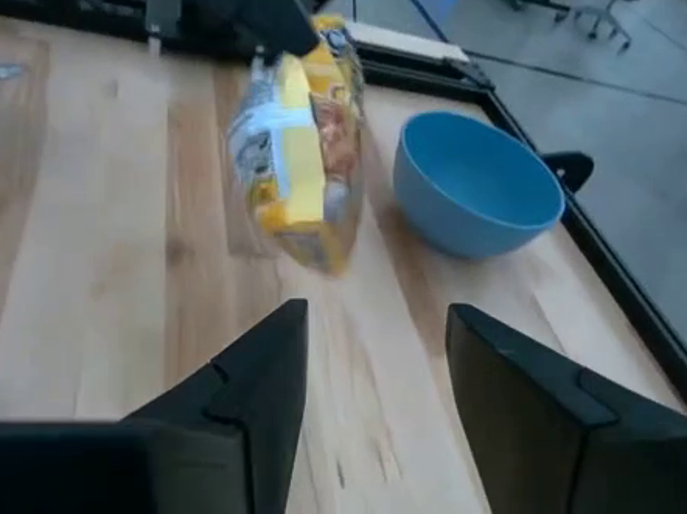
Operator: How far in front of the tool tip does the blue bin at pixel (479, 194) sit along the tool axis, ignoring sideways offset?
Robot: 14.8 in
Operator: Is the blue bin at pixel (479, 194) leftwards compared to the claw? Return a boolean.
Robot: False
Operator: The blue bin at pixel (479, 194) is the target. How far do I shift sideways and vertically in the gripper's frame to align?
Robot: Right 5.1 in, down 3.0 in
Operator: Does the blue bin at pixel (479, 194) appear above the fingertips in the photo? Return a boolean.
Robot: True
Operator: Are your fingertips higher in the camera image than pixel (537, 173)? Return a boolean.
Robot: False
